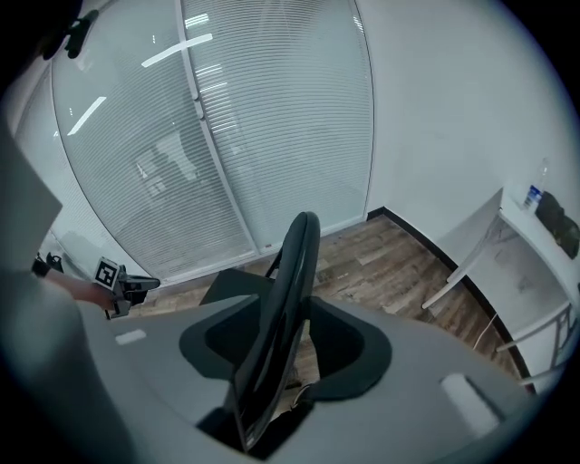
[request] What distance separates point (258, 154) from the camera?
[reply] The distance between the lens and point (258, 154) is 29.6 in.
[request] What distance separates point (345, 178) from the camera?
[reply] The distance between the lens and point (345, 178) is 40.3 in.
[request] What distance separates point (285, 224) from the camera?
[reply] The distance between the lens and point (285, 224) is 43.9 in.
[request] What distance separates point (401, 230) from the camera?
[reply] The distance between the lens and point (401, 230) is 47.1 in.
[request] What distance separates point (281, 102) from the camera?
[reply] The distance between the lens and point (281, 102) is 23.8 in.
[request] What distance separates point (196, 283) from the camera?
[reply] The distance between the lens and point (196, 283) is 43.1 in.
